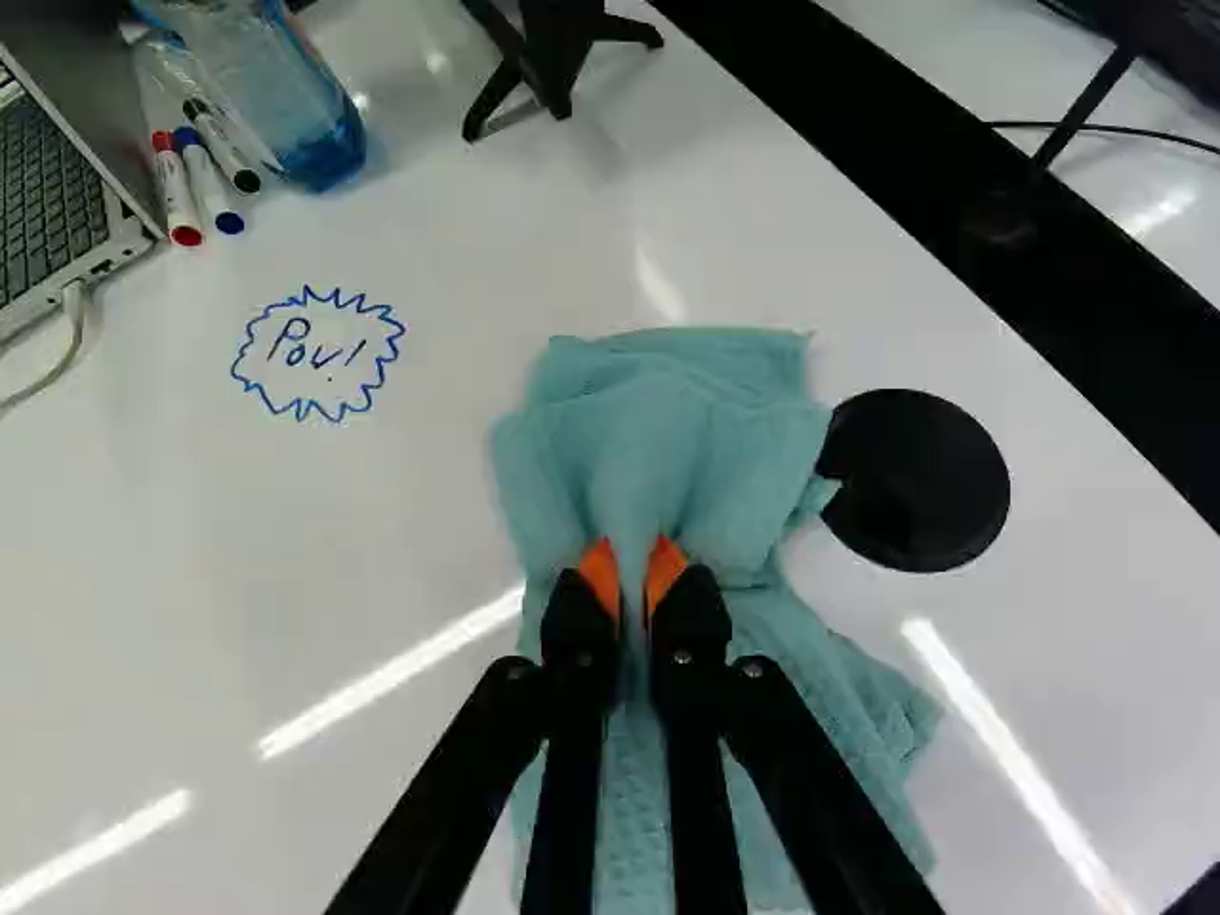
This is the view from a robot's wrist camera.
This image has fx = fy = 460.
Distance from camera: which is greater, the blue ink drawing at pixel (319, 355) or the small black stand at pixel (555, 46)?
the blue ink drawing
What is the distance between the camera and the towel at pixel (668, 429)? (Unit: centimeters)
20.5 cm
What's the minimum gripper opening that fits around the black disc at pixel (915, 483)? (Unit: centimeters)
7.7 cm
Can you tell me whether the black disc at pixel (915, 483) or the blue-tinted bottle at pixel (288, 115) is closer to the camera?
the black disc
